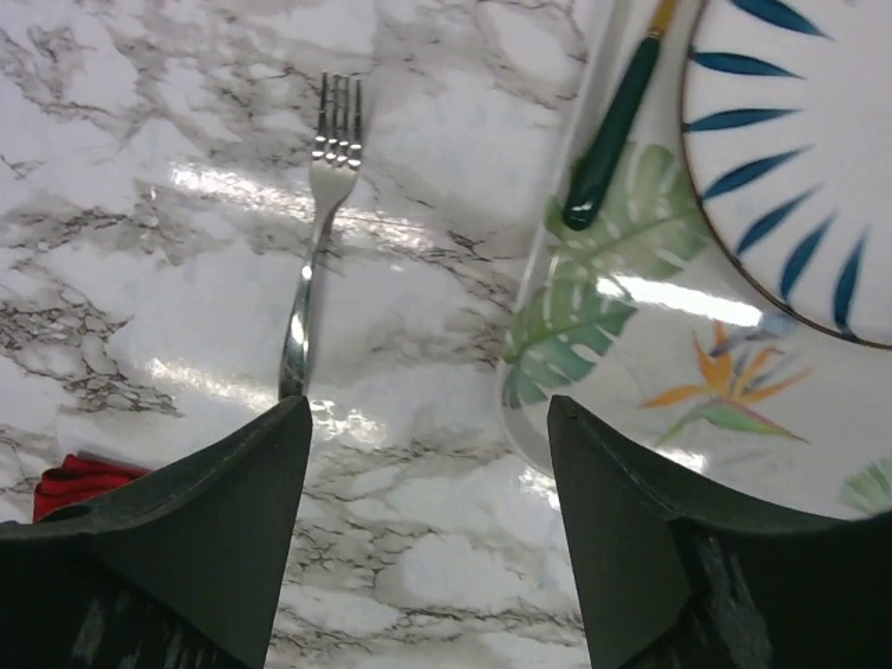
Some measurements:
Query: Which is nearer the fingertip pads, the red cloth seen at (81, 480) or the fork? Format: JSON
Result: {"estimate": "fork"}
